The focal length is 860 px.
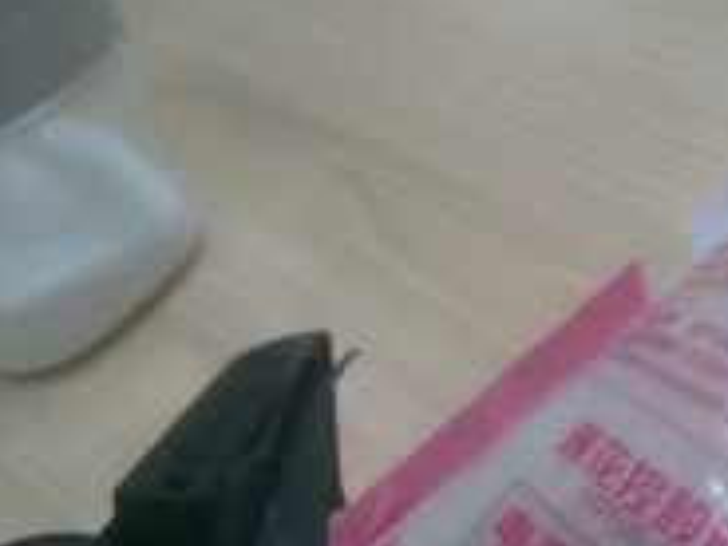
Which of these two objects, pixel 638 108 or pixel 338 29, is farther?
pixel 338 29

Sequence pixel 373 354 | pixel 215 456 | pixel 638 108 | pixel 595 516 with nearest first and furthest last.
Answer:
1. pixel 215 456
2. pixel 595 516
3. pixel 373 354
4. pixel 638 108

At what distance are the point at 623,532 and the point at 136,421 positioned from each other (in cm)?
13.1

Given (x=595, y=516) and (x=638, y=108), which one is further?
(x=638, y=108)

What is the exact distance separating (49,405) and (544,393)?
0.409ft

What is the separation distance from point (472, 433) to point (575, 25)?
205mm

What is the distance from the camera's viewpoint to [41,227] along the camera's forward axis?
0.691 ft

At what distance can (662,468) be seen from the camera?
0.128 m

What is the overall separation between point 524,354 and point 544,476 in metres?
0.069

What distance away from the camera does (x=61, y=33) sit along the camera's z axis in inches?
7.53

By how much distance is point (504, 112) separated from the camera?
28.9 centimetres

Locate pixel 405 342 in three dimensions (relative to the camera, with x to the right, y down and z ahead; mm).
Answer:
(11, 18, 223)

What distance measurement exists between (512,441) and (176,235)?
0.125 metres

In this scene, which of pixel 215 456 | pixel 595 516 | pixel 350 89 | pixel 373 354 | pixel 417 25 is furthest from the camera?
pixel 417 25

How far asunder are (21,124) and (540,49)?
188 mm

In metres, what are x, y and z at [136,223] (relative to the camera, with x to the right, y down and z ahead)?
(-0.056, -0.012, 0.231)

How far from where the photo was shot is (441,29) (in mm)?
331

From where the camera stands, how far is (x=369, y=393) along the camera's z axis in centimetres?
21.3

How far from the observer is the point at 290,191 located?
0.894ft

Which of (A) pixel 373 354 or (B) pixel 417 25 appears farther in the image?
(B) pixel 417 25

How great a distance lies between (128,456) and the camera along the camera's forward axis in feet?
0.690

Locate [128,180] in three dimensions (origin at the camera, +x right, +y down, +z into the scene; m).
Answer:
(-0.056, -0.022, 0.225)

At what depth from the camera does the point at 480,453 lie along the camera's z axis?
16.3 centimetres
